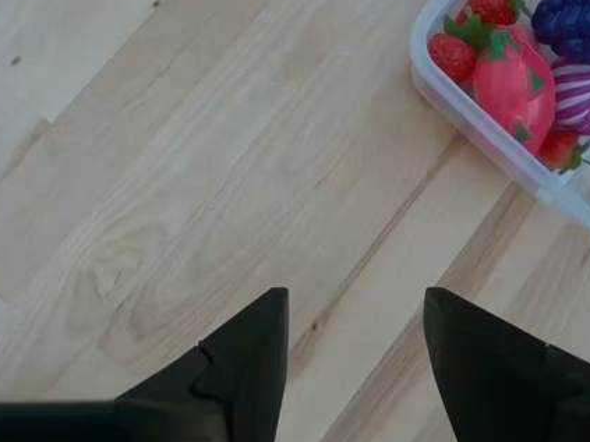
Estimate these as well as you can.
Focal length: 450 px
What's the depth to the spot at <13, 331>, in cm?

The depth is 25.2 cm.

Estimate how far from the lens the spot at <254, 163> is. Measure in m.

It's 0.270 m away.

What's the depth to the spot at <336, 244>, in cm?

It's about 27.0 cm away.

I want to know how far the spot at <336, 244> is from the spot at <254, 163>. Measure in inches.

Estimated: 2.7 in.

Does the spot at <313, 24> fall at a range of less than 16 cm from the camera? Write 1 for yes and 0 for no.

0

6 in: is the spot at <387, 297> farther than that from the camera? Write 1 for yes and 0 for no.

1

